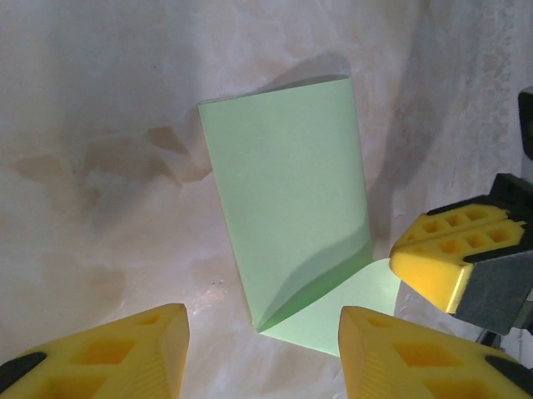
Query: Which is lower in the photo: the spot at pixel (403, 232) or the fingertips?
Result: the fingertips
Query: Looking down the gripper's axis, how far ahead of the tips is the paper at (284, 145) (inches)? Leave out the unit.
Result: 2.9
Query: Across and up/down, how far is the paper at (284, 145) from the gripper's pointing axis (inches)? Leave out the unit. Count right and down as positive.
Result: (0.4, -1.2)
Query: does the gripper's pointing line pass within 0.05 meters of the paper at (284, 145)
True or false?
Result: true
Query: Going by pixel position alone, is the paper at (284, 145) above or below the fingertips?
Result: above
